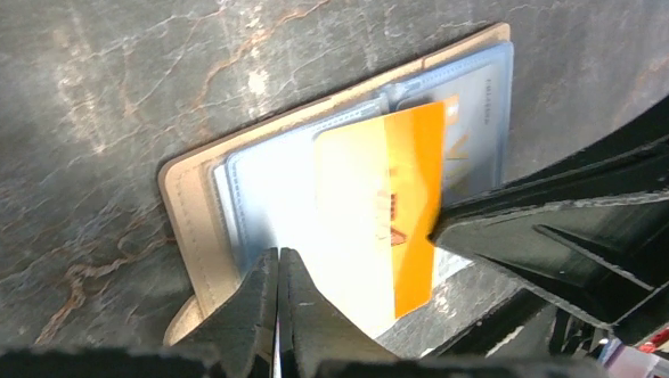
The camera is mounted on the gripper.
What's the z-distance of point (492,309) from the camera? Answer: About 307mm
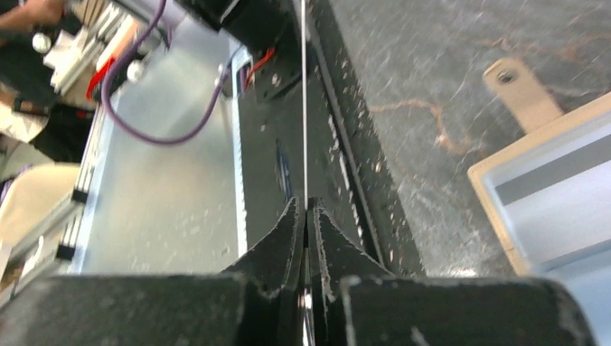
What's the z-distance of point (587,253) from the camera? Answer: About 183mm
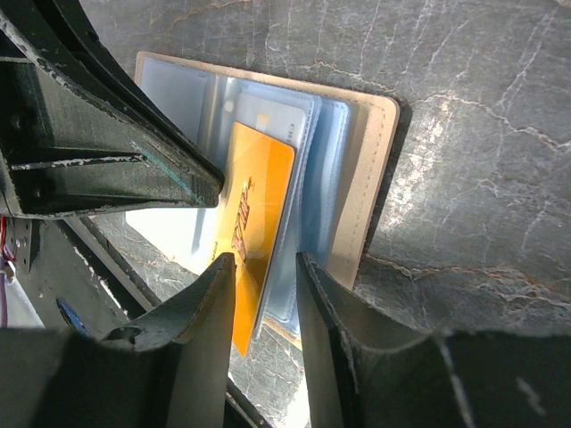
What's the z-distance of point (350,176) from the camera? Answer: About 134mm
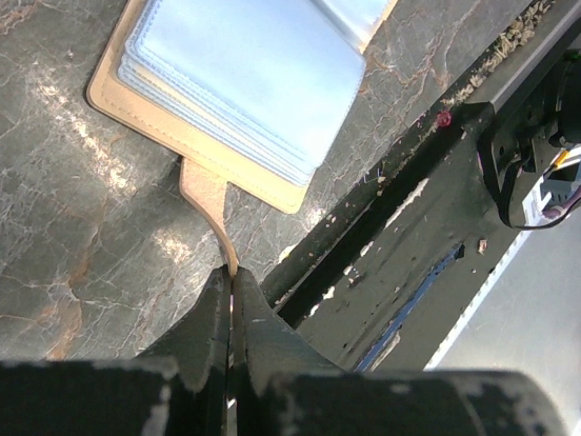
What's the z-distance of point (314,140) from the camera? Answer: About 200mm
